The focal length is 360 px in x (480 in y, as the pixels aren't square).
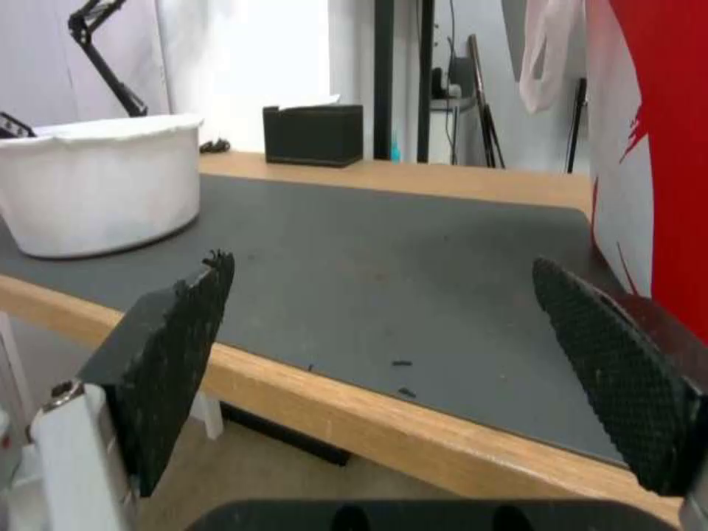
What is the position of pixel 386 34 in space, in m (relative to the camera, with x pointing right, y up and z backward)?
(0.080, 0.459, -0.929)

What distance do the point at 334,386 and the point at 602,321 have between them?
0.556 ft

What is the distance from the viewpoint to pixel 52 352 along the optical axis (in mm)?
1095

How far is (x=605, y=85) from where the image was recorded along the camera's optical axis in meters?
0.27

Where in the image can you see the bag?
[649, 148]

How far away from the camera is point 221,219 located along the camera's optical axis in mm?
509

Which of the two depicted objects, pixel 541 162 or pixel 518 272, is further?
pixel 541 162

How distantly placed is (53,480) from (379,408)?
0.17 meters

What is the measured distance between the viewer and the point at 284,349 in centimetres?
26.6

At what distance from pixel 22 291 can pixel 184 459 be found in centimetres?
107.1

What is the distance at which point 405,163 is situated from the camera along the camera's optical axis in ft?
2.66

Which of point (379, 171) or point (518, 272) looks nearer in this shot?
point (518, 272)

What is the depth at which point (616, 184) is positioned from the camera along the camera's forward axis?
0.28m

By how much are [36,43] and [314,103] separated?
35.12 inches

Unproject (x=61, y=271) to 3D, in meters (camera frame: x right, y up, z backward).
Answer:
(-0.325, -0.001, -0.394)

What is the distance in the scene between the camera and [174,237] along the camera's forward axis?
0.46 m

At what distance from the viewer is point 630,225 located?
0.867 ft
